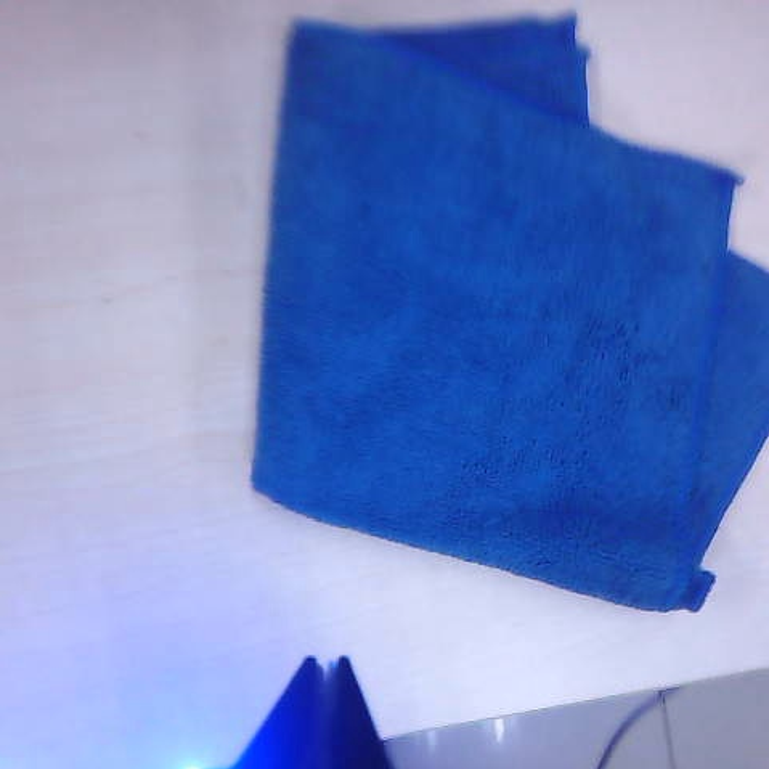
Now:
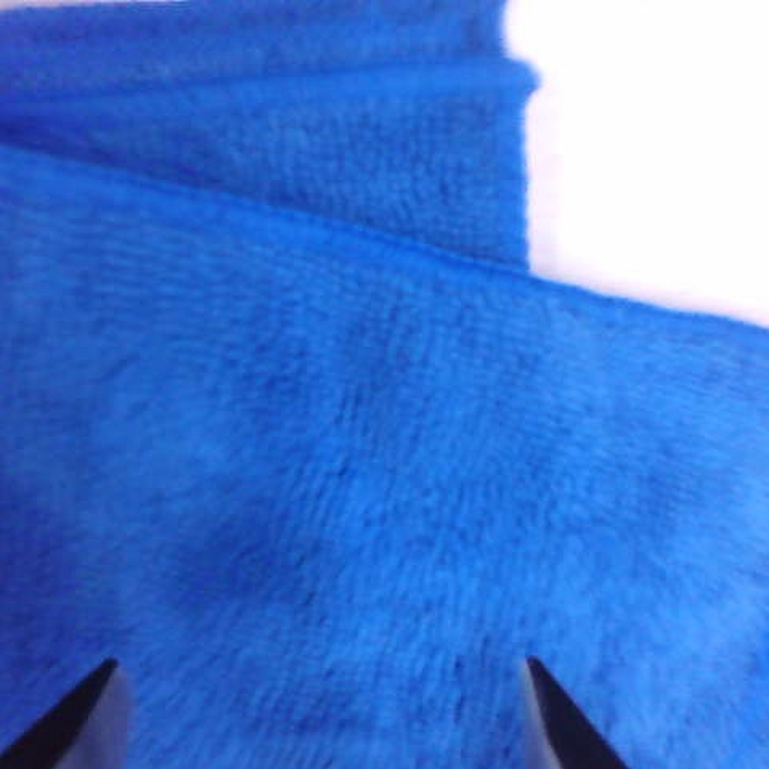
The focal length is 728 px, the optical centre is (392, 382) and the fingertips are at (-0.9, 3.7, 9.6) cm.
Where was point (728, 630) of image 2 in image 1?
[692, 293]
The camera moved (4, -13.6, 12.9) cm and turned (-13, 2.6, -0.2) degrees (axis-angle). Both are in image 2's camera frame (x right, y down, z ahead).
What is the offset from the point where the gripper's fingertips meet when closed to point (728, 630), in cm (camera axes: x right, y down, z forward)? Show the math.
In image 1: (692, 293)
Lens distortion: small
Corrected for the turn = (692, 293) rotated by (13, -2.6, 0.2) degrees = (670, 122)
Shift in y = 122 - 630 = -508 px
Pixels from centre = 122 - 382 = -260 px
Depth = (focal length · move down - pixels from centre · move ahead) / shift = (728 · (-13.6) - (-260) · 12.9) / (-508) = (-9900.8 - (-3354)) / (-508) = -6546.8 / (-508) = 12.9 cm
Right of the camera = (x - centre x) · depth / focal length = (728 - 392) · 12.9 / 728 = 6.0 cm
Down from the camera = (y - centre y) · depth / focal length = (630 - 382) · 12.9 / 728 = 4.4 cm
Offset = (right, down, depth) - fingertips = (6.0, 4.4, 12.9) - (-0.9, 3.7, 9.6) = (6.9, 0.7, 3.3) cm
Is that point where the fingertips would close? no
